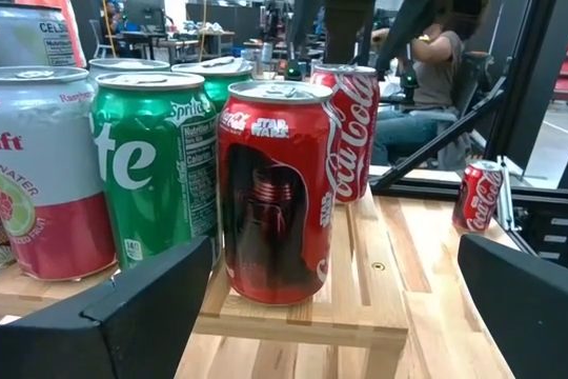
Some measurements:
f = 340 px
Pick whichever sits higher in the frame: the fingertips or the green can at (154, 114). the green can at (154, 114)
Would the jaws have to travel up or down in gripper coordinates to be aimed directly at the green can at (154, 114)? up
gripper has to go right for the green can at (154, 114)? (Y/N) N
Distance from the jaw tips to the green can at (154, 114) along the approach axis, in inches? 2.6 inches
